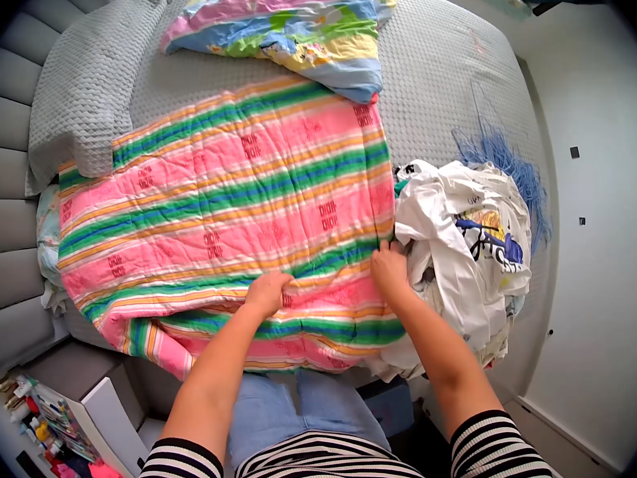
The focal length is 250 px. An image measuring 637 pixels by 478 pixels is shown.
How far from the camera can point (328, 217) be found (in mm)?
585

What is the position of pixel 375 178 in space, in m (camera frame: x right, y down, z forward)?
(0.140, -0.148, 0.581)

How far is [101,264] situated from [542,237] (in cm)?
154.4

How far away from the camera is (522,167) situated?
2.020ft

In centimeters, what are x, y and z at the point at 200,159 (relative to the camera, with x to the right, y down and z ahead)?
(-29.3, -20.0, 54.3)

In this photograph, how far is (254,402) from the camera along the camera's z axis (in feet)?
1.559

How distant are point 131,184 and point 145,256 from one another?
0.644 ft

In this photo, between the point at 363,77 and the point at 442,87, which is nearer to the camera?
the point at 363,77

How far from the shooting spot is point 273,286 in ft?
1.626

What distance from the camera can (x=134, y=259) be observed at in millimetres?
521

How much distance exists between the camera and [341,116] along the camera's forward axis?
57.8cm

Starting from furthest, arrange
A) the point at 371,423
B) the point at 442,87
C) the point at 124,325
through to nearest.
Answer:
the point at 442,87 → the point at 124,325 → the point at 371,423

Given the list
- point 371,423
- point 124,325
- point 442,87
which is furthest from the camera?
point 442,87

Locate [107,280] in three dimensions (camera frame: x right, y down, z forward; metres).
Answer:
(-0.571, 0.107, 0.479)

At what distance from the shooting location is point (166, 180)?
0.532m

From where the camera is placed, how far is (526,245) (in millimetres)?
481

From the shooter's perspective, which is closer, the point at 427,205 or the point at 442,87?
the point at 427,205

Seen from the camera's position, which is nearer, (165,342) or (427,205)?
(427,205)

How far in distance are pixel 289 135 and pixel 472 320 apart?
1.948ft

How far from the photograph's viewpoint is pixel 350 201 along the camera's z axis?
597mm

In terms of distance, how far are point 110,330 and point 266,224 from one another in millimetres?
519

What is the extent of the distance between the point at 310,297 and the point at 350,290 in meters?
0.099

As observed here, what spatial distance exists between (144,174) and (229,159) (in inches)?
9.63
